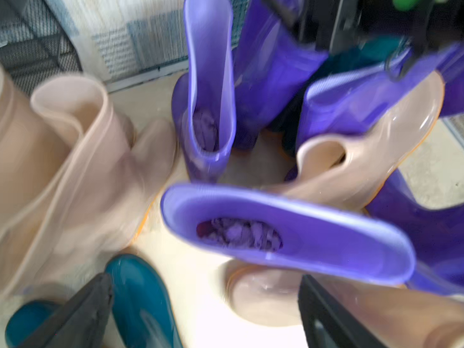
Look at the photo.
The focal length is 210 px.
vertical aim offset for the blue boot seen at x=143, y=316, gripper frame ... 23.3 cm down
the blue boot seen at x=143, y=316 lateral side relative to the gripper ... left
approach-axis distance from the gripper tips to the blue boot seen at x=143, y=316 ... 11.9 cm
